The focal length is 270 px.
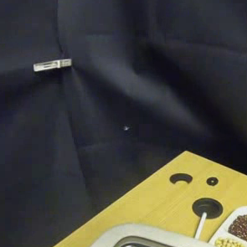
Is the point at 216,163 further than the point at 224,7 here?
Yes

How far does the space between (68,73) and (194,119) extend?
386 millimetres

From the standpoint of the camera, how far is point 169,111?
0.689m

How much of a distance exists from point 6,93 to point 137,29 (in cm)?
35.9

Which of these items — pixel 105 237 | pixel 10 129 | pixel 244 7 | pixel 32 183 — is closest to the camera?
pixel 105 237

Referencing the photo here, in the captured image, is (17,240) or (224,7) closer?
(224,7)

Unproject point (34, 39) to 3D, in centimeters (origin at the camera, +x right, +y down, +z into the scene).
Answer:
(-23.7, -26.8, 67.3)

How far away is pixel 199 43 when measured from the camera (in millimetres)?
554

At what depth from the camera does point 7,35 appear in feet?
2.007

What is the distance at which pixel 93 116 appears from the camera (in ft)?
2.687

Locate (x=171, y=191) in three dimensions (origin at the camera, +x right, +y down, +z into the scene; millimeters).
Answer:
(90, 147, 502)

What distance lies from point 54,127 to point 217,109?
446 millimetres

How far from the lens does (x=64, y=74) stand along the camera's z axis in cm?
77.0

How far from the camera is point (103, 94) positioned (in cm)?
78.3

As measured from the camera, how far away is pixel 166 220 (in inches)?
16.68

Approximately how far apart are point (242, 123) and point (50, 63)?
514 millimetres

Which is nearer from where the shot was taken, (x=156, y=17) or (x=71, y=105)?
(x=156, y=17)

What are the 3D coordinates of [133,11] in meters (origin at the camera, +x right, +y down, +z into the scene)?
(0.010, -0.329, 0.641)

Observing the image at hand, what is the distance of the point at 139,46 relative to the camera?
67.4cm

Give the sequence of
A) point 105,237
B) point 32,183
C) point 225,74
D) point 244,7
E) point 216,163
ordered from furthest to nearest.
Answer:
point 32,183 → point 216,163 → point 225,74 → point 244,7 → point 105,237

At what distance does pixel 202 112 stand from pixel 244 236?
0.350m

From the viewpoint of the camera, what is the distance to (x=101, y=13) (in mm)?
689

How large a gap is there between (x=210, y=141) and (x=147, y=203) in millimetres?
255
